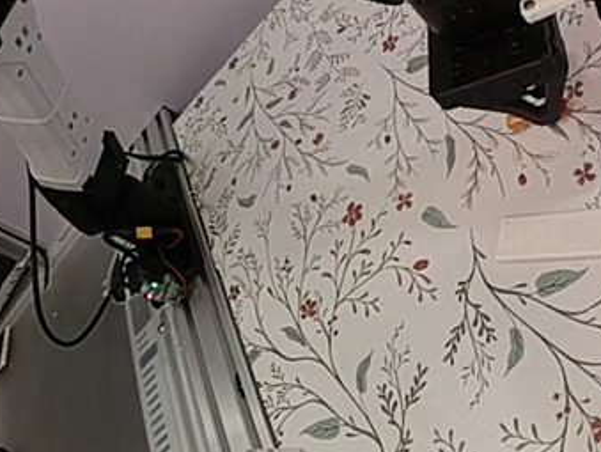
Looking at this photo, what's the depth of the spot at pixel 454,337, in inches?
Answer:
13.6 in
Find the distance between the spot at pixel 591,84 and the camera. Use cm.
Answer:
34.6 cm
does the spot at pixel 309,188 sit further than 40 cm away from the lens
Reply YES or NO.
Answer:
YES
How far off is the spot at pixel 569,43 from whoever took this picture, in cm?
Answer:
37.0 cm
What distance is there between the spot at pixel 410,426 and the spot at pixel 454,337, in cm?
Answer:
5.8 cm
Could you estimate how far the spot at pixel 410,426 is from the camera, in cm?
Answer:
34.0 cm
